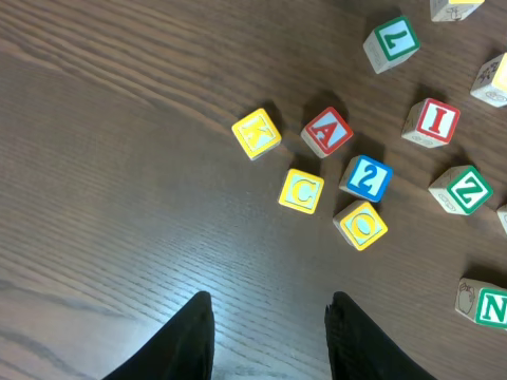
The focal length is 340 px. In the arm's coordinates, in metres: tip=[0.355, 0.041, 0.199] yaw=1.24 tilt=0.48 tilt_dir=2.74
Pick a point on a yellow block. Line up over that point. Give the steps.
Yellow block: pixel (255, 130)
Where the gripper would land: (257, 234)
Offset right in the picture ~ -0.003 m
Offset up in the picture ~ 0.086 m
Picture right, in the arm's axes = (cos(yaw), sin(yaw)) = (cos(1.24), sin(1.24)) = (0.325, 0.946)
Picture up, in the arm's axes = (-sin(yaw), cos(yaw)) = (-0.946, 0.325)
Move = offset right * picture right + offset up * picture up = -0.003 * (0.325, 0.946) + 0.086 * (-0.946, 0.325) = (-0.082, 0.025) m
Goal = tip + move = (0.355, 0.041) + (-0.082, 0.025) = (0.273, 0.066) m
Distance to move = sqrt((-0.082)**2 + 0.025**2) = 0.086 m
Lined up to begin with (within 0.02 m)? 0.086 >= 0.02, so no
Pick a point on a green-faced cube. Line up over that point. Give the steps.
Green-faced cube: pixel (393, 43)
Where the gripper would land: (257, 234)
Offset right in the picture ~ 0.107 m
Offset up in the picture ~ 0.157 m
Picture right, in the arm's axes = (cos(yaw), sin(yaw)) = (cos(1.24), sin(1.24)) = (0.325, 0.946)
Picture up, in the arm's axes = (-sin(yaw), cos(yaw)) = (-0.946, 0.325)
Move = offset right * picture right + offset up * picture up = 0.107 * (0.325, 0.946) + 0.157 * (-0.946, 0.325) = (-0.114, 0.152) m
Goal = tip + move = (0.355, 0.041) + (-0.114, 0.152) = (0.241, 0.193) m
Distance to move = sqrt((-0.114)**2 + 0.152**2) = 0.190 m
Lined up to begin with (within 0.02 m)? 0.190 >= 0.02, so no
